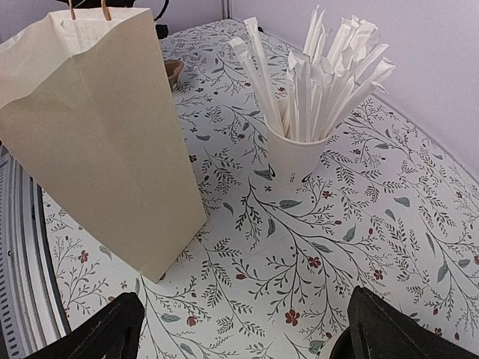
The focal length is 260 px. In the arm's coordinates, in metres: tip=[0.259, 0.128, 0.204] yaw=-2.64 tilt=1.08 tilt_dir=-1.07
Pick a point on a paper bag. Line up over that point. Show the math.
Paper bag: pixel (90, 123)
Spot straight below the gripper: (245, 330)
Offset right in the picture ≈ -0.085 m
Offset up in the picture ≈ 0.088 m
Picture right, in the arm's axes = (cos(yaw), sin(yaw)) = (cos(-2.64), sin(-2.64)) = (-0.877, -0.481)
Picture up, in the arm's axes = (-sin(yaw), cos(yaw)) = (0.481, -0.877)
Move = offset right · picture right + offset up · picture up = -0.085 · (-0.877, -0.481) + 0.088 · (0.481, -0.877) = (0.117, -0.036) m
Goal = tip + move = (0.259, 0.128) + (0.117, -0.036) = (0.376, 0.092) m
Length of the move = √(0.117² + (-0.036)²) = 0.122 m
Already lined up (within 0.02 m)? 0.122 ≥ 0.02, so no
